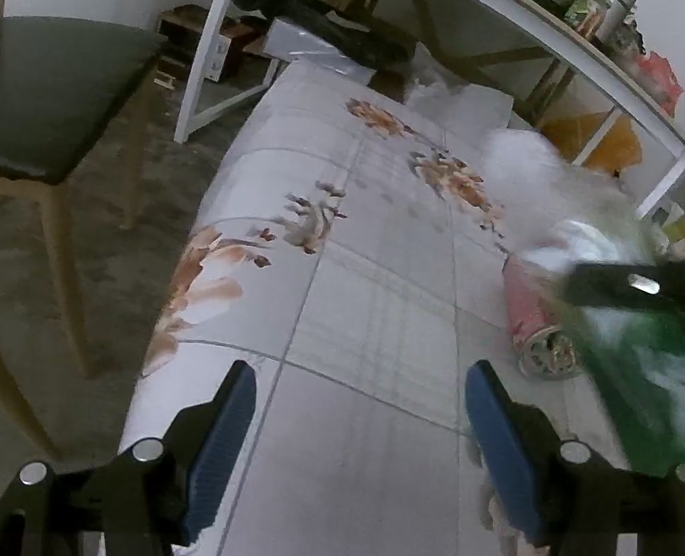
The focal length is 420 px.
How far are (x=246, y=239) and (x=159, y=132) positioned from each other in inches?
41.55

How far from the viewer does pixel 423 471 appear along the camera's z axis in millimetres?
181

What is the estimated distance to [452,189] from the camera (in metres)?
0.420

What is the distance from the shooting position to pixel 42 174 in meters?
0.288

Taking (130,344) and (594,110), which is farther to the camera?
(594,110)

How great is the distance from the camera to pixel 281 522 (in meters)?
0.138

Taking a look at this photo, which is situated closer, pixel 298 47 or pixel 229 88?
pixel 298 47

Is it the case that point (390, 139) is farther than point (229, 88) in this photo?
No

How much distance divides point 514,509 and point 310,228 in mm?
220

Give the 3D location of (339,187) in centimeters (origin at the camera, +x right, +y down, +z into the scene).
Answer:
(-0.3, -7.0, 31.7)

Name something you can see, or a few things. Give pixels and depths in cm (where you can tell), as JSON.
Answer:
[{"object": "floral tablecloth", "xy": [356, 234], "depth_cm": 28.4}, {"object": "crumpled white wad", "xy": [531, 173]}, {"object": "red can", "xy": [538, 315], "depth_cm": 25.5}]

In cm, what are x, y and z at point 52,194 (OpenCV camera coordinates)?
(-26.7, -7.4, 30.9)

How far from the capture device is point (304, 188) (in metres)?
0.299

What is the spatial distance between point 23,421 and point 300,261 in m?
0.378

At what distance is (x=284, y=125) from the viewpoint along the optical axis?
0.366m

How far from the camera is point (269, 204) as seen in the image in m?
0.276

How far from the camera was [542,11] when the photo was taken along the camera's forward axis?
22.50 inches

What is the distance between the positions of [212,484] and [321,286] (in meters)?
0.163
